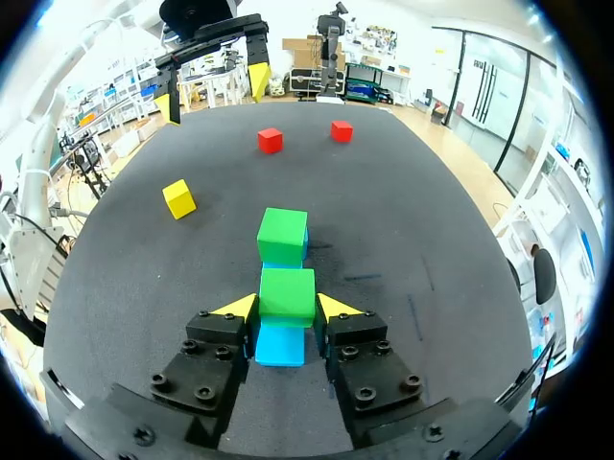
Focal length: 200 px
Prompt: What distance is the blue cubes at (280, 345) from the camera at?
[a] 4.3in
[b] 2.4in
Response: a

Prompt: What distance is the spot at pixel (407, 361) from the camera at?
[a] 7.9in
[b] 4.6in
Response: b

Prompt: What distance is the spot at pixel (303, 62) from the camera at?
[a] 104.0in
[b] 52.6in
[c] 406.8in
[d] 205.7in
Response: a

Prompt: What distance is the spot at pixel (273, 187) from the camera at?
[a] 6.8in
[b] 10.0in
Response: b

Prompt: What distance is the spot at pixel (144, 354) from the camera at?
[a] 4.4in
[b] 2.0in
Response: a

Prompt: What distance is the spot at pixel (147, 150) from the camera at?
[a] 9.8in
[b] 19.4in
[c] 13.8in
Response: c

